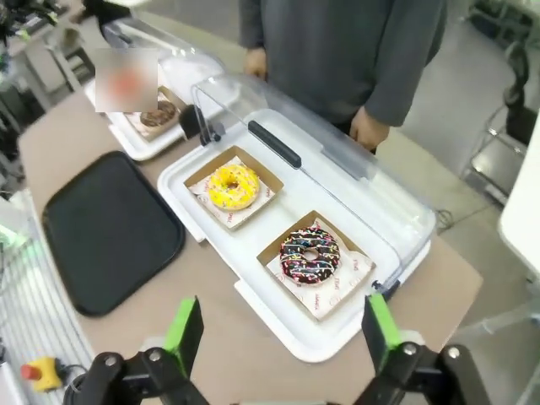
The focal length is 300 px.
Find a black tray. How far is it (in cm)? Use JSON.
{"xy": [113, 232], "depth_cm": 54.6}
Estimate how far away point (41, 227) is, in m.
0.549
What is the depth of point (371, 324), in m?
0.116
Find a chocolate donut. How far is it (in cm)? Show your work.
Location: (306, 272)
Edges: (280, 255), (339, 255)
Apparent size = 339 - 280 = 59 px
True size: about 9.0 cm
Depth = focal length * true size / apparent size = 300 * 9.0 / 59 = 45.8 cm
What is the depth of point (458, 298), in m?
0.429
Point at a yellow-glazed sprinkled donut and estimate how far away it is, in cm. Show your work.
Location: (233, 186)
Edges: (208, 187), (259, 187)
Apparent size = 259 - 208 = 51 px
True size: about 9.0 cm
Depth = focal length * true size / apparent size = 300 * 9.0 / 51 = 52.9 cm
